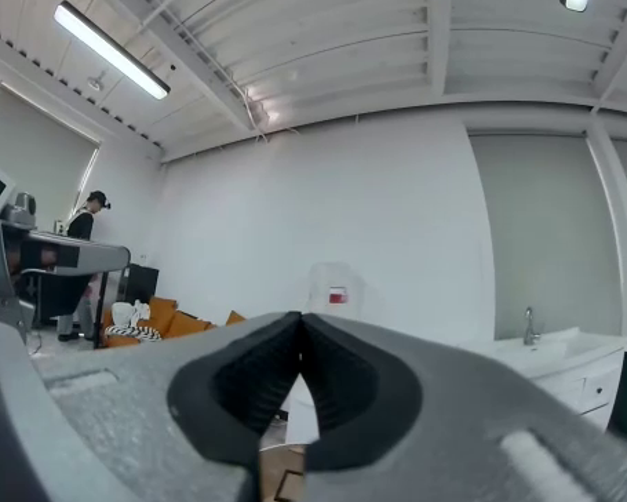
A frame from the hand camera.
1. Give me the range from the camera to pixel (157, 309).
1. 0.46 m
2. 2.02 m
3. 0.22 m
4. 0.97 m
2.
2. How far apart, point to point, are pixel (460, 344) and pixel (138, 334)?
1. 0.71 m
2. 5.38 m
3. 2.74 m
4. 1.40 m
3.
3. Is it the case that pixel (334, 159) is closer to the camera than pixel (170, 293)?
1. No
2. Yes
2.
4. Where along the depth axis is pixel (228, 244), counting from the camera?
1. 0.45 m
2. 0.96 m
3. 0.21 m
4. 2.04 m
4.
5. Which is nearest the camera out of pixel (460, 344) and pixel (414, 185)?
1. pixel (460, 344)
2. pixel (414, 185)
1.
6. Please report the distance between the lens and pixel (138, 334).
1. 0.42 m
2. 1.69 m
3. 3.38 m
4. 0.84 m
2.
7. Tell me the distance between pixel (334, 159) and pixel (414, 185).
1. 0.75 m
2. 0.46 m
1.
